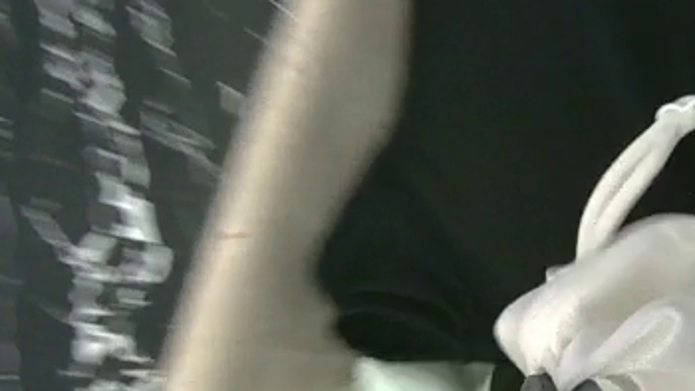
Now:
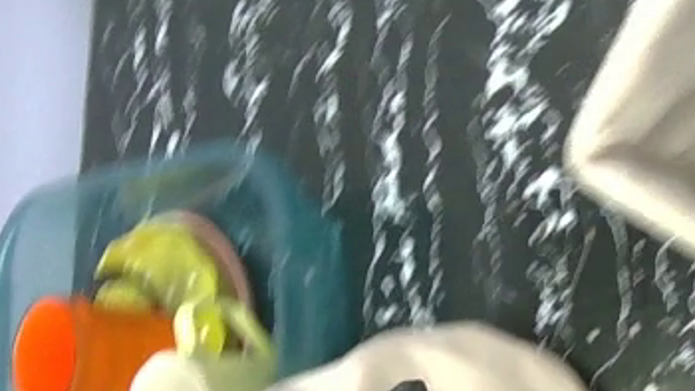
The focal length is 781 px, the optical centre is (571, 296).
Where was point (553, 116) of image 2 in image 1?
hidden
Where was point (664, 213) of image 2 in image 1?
out of view
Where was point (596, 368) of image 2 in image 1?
out of view
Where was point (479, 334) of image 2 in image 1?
out of view
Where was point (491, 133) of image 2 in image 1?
out of view
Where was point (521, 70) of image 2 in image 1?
[119, 333]
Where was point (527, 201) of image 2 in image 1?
out of view
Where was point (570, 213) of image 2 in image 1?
out of view
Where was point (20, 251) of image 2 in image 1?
out of view
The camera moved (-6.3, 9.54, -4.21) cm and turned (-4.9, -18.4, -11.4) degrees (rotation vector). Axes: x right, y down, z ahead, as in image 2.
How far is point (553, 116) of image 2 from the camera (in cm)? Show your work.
In image 1: hidden, so can't triangulate
Estimated depth ≈ 49.4 cm
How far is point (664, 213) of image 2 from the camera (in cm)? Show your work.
In image 1: out of view, so can't triangulate
Estimated depth ≈ 25.7 cm
